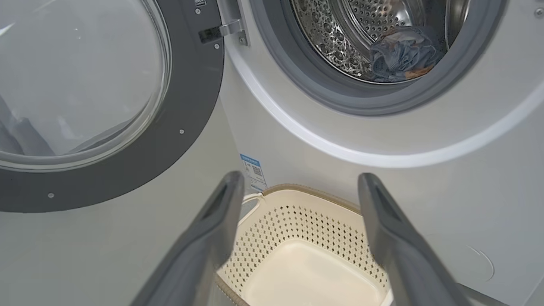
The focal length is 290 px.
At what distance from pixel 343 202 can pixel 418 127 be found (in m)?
0.191

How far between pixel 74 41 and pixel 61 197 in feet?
0.751

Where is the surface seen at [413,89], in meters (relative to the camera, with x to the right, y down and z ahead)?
(0.180, -0.081, 0.363)

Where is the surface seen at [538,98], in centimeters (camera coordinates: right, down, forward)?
(26.5, -5.4, 27.0)

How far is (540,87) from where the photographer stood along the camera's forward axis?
0.267 m

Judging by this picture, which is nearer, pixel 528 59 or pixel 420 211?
pixel 528 59

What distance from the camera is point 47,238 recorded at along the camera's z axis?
0.774 meters

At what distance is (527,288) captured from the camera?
1.311 feet

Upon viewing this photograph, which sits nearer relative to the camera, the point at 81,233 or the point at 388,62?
the point at 388,62

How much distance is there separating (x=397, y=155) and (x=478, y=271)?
0.759 feet

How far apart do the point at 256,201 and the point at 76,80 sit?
0.361 m

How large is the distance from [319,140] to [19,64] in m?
0.423

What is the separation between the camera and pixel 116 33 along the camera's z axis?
15.13 inches

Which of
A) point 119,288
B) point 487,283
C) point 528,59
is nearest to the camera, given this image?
point 528,59

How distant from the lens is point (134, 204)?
0.827 meters

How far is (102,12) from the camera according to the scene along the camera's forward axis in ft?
1.201

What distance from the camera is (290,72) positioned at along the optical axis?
1.577ft

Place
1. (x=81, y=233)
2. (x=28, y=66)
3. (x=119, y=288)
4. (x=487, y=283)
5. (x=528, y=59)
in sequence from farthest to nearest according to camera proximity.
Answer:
1. (x=81, y=233)
2. (x=119, y=288)
3. (x=487, y=283)
4. (x=28, y=66)
5. (x=528, y=59)

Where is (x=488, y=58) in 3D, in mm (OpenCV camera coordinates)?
(231, -101, 296)

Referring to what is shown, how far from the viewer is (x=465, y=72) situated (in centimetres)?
31.8

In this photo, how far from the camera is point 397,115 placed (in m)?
0.402

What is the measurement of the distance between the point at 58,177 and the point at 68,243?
0.424m
